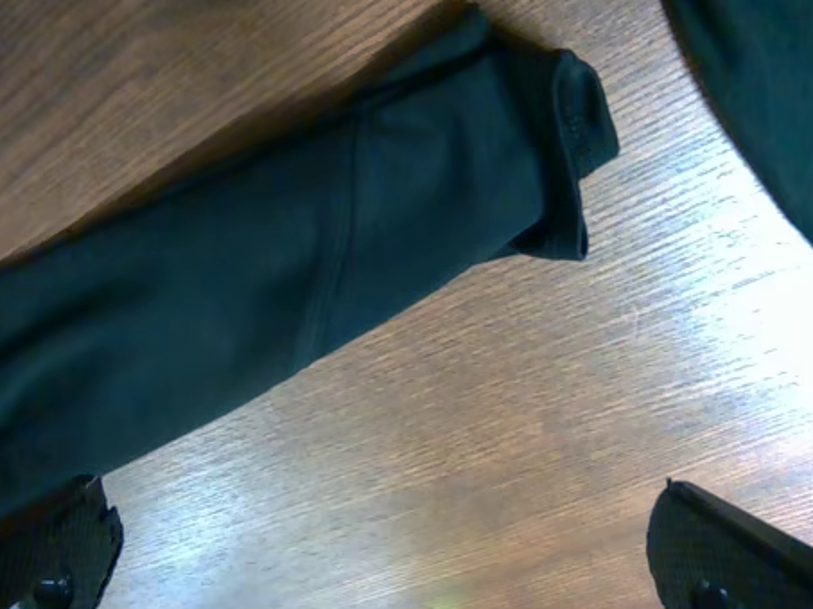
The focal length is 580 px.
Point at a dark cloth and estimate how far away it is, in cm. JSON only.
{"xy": [2, 385], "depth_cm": 24.3}
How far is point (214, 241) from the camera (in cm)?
20.0
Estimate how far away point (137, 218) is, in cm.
20.1
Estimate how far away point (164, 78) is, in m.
0.18
